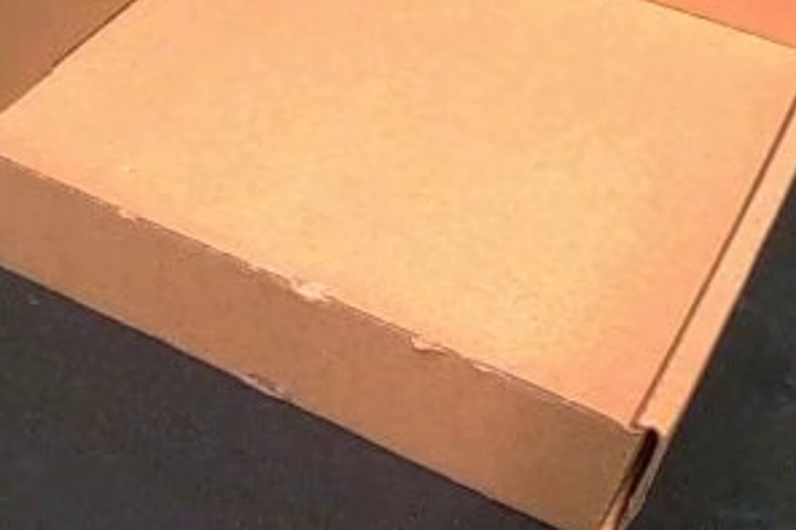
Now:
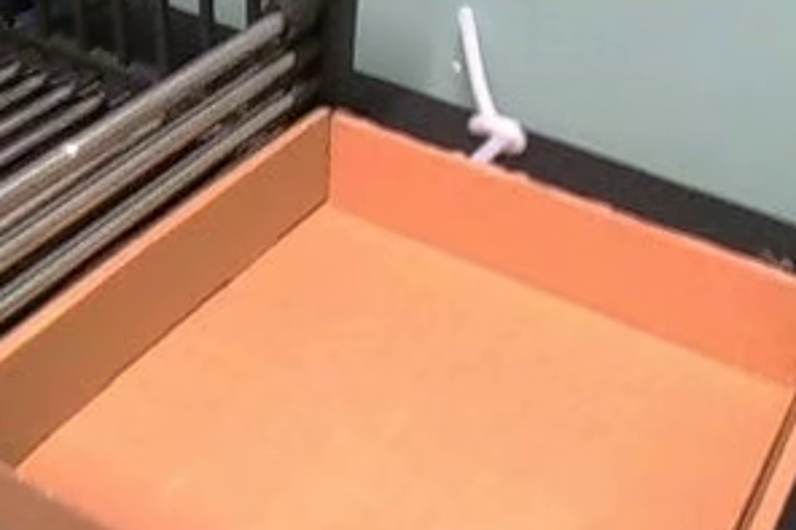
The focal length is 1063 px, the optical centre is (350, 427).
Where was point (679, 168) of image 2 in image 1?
out of view
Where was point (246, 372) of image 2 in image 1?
[202, 54]
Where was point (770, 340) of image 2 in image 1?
out of view
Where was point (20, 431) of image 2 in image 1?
out of view
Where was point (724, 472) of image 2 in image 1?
[738, 136]
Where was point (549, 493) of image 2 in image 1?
[546, 162]
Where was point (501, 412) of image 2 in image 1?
[490, 85]
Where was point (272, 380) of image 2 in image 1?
[233, 61]
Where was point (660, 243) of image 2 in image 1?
out of view
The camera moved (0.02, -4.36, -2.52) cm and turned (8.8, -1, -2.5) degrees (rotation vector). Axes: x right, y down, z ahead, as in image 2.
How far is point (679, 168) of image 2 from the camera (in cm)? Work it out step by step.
Match in image 1: out of view, so can't triangulate
Depth by eye ≈ 44.6 cm
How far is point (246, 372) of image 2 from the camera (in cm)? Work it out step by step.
Match in image 1: (202, 54)
Lens distortion: small
With the camera's turn undone = (202, 54) rotated by (-8.8, 1, 2.5) degrees = (239, 224)
Parallax in y = 224 - 372 = -148 px
Pixels from centre = 224 - 427 = -203 px
Depth = (focal length · move down - pixels from centre · move ahead) / parallax = (1063 · (-4.36) - (-203) · (-2.52)) / (-148) = (-4634.68 - 511.56) / (-148) = -5146.24 / (-148) = 34.8 cm
